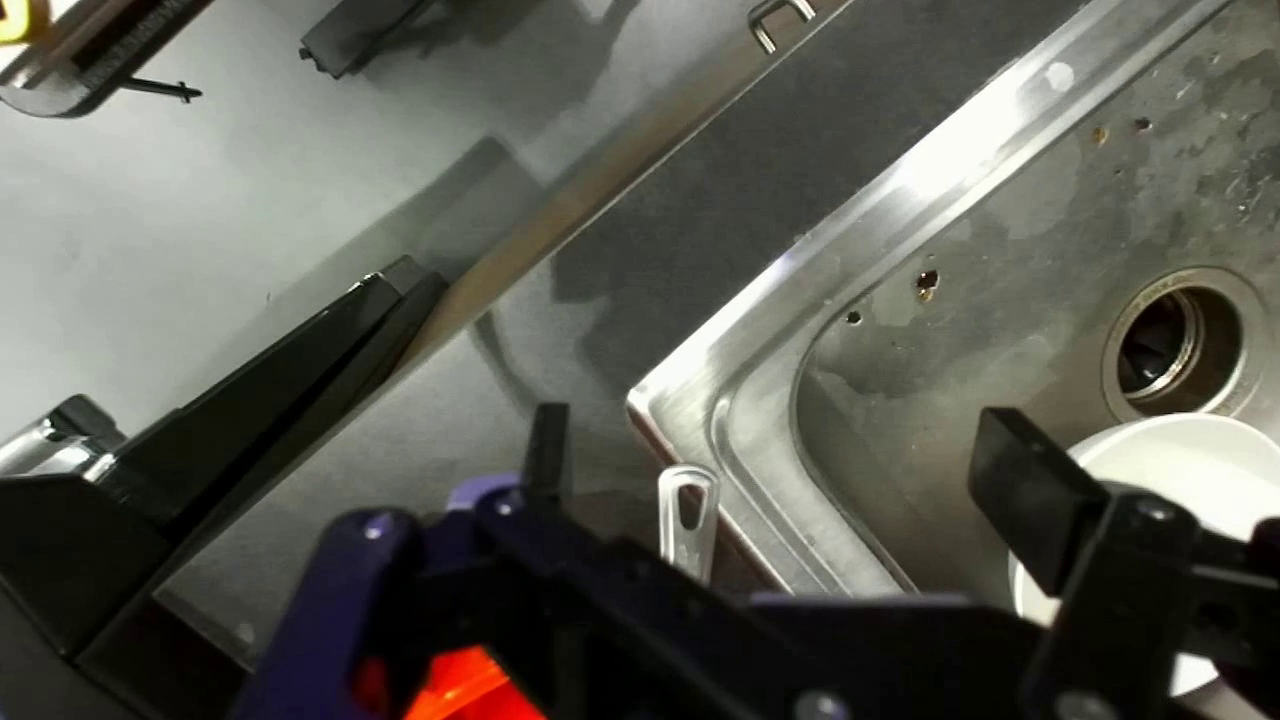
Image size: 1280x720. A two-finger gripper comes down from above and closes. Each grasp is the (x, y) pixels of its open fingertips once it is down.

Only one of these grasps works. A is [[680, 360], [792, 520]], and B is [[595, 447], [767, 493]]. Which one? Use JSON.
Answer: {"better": "B", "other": "slips"}

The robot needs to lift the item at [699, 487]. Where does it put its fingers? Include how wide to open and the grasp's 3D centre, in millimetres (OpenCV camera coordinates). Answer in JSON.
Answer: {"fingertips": [[621, 474], [736, 492]], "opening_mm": 41, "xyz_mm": [13, 42, 253]}

